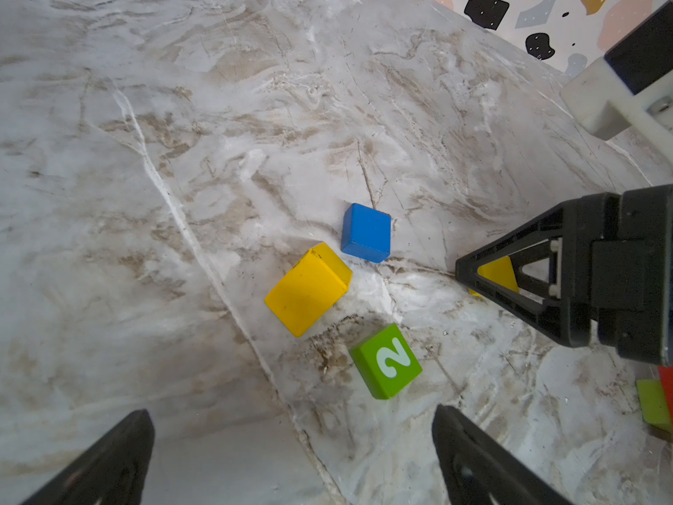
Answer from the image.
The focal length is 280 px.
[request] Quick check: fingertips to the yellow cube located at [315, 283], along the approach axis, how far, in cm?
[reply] 7.6 centimeters from the fingertips.
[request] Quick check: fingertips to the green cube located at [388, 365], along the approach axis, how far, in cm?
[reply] 5.8 centimeters from the fingertips.
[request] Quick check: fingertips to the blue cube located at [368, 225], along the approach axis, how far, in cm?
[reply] 12.2 centimeters from the fingertips.
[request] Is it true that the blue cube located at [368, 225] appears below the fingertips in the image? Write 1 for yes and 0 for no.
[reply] 0.
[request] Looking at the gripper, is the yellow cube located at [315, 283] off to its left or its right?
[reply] Right for the yellow cube located at [315, 283].
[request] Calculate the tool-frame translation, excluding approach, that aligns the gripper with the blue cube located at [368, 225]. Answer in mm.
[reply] Shift 52 millimeters right and 24 millimeters up.
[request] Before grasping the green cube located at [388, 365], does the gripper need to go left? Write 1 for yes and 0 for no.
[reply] 0
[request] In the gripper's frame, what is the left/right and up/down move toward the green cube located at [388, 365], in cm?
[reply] You'd move 5.4 centimeters right and 3.1 centimeters down.
